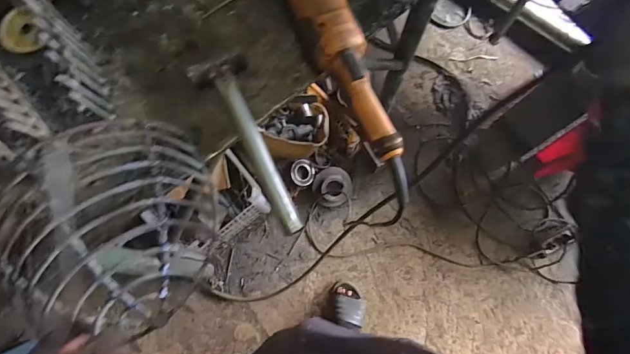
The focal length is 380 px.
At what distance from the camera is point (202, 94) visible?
1.571ft

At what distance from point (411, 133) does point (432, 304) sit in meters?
0.598

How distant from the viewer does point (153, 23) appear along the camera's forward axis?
0.503m

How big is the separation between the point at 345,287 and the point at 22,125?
105.0 centimetres

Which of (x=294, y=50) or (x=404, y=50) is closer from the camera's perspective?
(x=294, y=50)

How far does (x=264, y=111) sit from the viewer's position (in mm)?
460

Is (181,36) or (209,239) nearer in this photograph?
(181,36)

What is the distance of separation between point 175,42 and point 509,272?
4.058 feet

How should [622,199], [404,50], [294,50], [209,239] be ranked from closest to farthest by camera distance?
[622,199] → [294,50] → [404,50] → [209,239]

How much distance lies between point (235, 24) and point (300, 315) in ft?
3.268

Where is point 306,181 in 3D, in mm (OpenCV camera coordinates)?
(-31, 16, 1282)

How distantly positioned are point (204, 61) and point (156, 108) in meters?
0.087

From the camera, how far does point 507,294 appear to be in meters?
1.253

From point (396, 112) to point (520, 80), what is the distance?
442 millimetres

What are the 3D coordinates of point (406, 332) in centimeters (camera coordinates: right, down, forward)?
(29.6, 50.1, 122.8)

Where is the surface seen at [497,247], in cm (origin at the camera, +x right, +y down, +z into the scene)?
(61.8, 23.8, 129.8)

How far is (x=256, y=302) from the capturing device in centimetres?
125.9

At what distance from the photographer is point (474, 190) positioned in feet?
4.471

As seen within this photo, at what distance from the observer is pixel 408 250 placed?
1290 mm

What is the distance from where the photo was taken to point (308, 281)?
4.140ft

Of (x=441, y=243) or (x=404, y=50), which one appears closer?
(x=404, y=50)

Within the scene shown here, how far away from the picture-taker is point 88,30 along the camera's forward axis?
49.7cm

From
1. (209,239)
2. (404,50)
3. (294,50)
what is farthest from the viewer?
(209,239)
